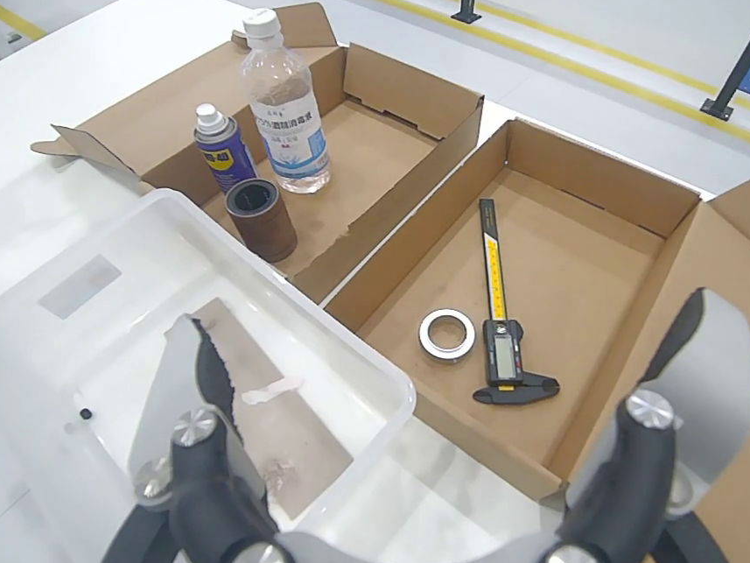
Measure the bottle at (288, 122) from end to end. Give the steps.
Physical size ≈ 18.2 cm
Edges: (259, 10), (307, 193)
Size in the image = √((307 - 259)² + (193 - 10)²) = 189 px
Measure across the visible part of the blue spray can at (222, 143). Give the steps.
Physical size ≈ 4.3 cm
Edges: (203, 154), (241, 134)
Size in the image = √((241 - 203)² + (154 - 134)²) = 43 px
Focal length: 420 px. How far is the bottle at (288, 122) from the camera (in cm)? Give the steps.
Depth = focal length · physical size / size in the image = 420 · 18.2 / 189 = 40.4 cm
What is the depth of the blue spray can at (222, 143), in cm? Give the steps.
Depth = focal length · physical size / size in the image = 420 · 4.3 / 43 = 42.0 cm
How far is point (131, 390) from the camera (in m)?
0.36
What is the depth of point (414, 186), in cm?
44.4
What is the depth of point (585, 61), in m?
2.15
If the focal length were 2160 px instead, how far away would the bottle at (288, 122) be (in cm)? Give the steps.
Depth = focal length · physical size / size in the image = 2160 · 18.2 / 189 = 208.0 cm
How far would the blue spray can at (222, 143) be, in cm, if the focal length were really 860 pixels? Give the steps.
Depth = focal length · physical size / size in the image = 860 · 4.3 / 43 = 86.0 cm
